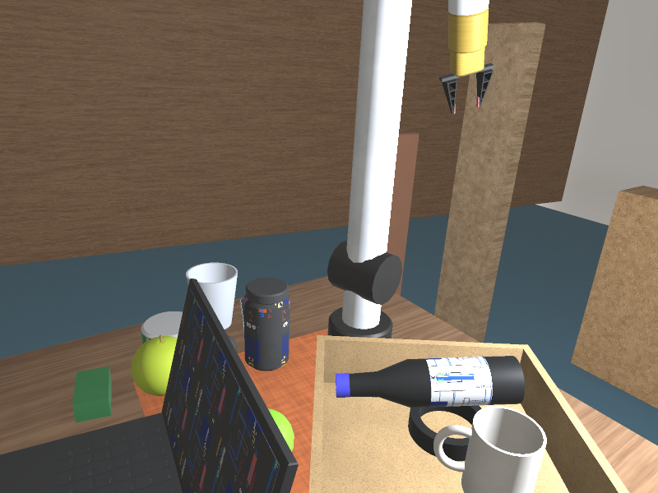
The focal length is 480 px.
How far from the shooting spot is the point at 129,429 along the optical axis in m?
0.578

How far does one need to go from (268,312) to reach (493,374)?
30.7 cm

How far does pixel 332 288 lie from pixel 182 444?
513 mm

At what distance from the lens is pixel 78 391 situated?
2.012 ft

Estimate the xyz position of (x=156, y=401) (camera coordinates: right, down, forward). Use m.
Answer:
(-0.231, 0.208, 0.643)

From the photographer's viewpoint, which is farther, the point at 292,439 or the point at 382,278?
the point at 382,278

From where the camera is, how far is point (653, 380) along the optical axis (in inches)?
82.62

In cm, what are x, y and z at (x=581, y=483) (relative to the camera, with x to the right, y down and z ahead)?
(26.9, 25.2, 51.0)

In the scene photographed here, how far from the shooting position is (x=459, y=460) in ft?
1.864

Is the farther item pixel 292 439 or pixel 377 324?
pixel 377 324

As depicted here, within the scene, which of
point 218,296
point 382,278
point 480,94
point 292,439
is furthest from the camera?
point 480,94

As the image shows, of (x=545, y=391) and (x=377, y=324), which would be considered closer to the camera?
(x=545, y=391)

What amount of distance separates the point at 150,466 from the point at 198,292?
0.198 metres

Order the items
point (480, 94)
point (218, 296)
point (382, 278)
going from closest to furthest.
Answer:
point (382, 278) → point (218, 296) → point (480, 94)

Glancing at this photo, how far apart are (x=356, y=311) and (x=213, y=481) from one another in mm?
386

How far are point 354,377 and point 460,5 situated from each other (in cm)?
58.3

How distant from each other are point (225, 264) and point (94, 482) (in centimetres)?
40.2

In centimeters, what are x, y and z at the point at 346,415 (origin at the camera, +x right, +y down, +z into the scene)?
(2.3, 22.3, 63.2)

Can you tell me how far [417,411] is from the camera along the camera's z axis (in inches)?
24.06

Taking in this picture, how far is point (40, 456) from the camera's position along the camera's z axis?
53.3 centimetres

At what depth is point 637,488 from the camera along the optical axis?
54.9cm

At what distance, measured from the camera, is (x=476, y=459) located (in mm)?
499

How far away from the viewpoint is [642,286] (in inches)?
81.41
